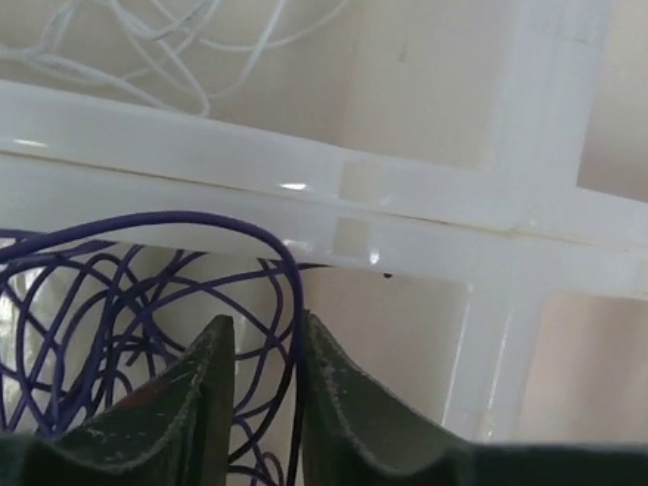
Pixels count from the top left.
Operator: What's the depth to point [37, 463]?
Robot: 31 mm
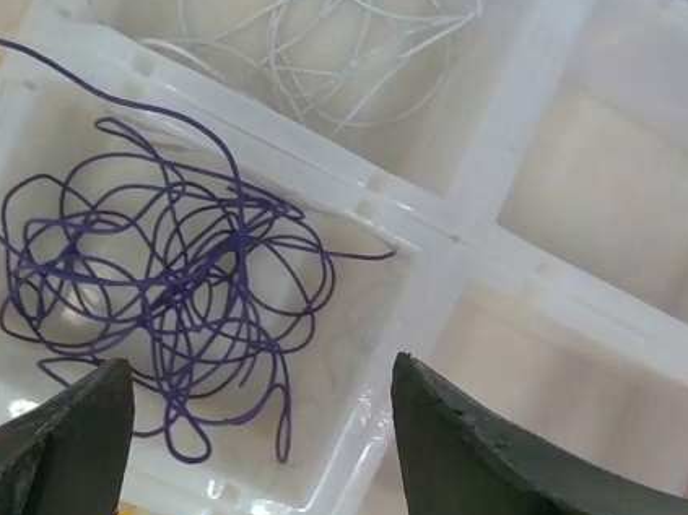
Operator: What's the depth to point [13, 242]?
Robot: 265 mm
